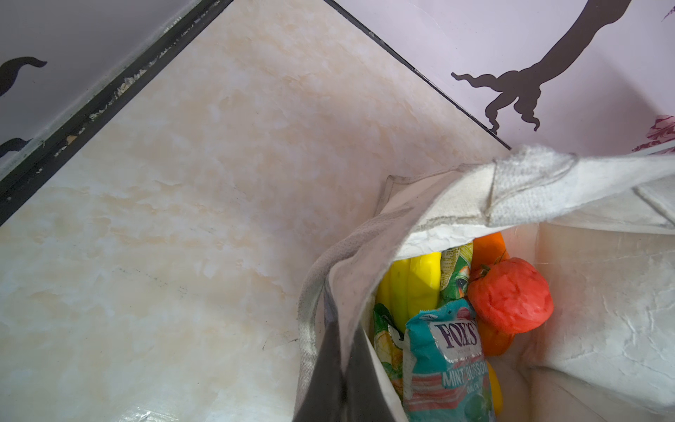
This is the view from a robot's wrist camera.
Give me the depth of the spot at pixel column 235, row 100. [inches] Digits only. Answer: 13.0
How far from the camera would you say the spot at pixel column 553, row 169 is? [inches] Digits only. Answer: 4.6
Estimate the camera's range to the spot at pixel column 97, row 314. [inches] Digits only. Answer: 8.6
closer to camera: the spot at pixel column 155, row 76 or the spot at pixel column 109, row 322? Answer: spot at pixel column 109, row 322
